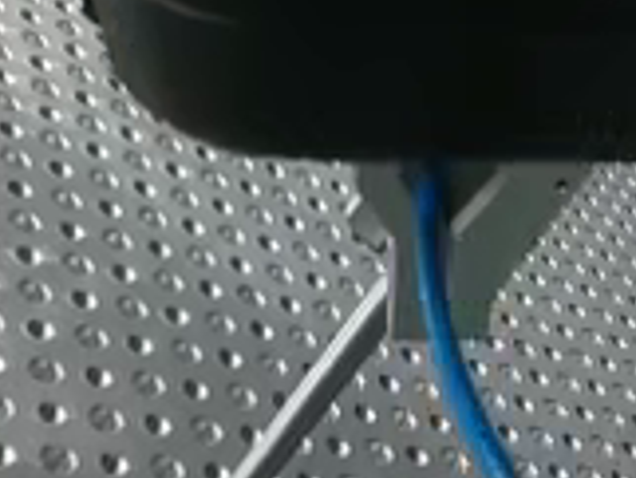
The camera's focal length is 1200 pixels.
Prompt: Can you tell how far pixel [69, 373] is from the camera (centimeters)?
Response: I'd say 31.0 centimeters.

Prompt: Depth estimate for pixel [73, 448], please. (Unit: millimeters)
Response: Maybe 293 millimeters.

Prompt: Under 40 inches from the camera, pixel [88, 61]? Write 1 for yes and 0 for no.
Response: 1

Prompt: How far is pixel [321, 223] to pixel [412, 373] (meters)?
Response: Around 0.071 meters.

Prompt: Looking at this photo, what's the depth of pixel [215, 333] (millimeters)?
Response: Roughly 350 millimeters.

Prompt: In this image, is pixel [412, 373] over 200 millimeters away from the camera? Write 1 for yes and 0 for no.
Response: 1

